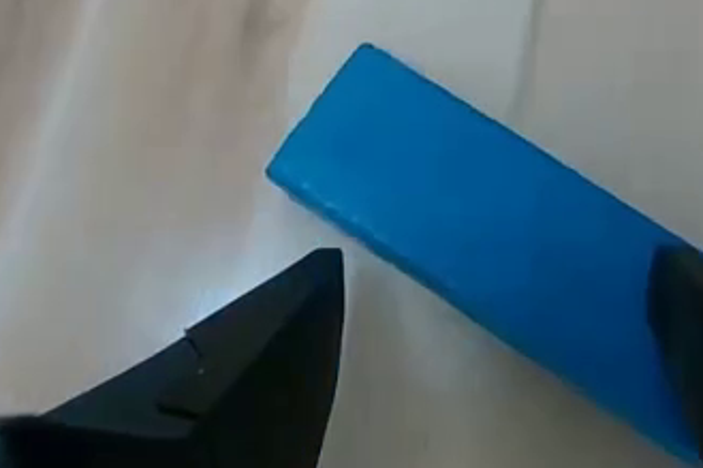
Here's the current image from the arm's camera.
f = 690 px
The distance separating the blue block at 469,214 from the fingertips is 0.5 in.
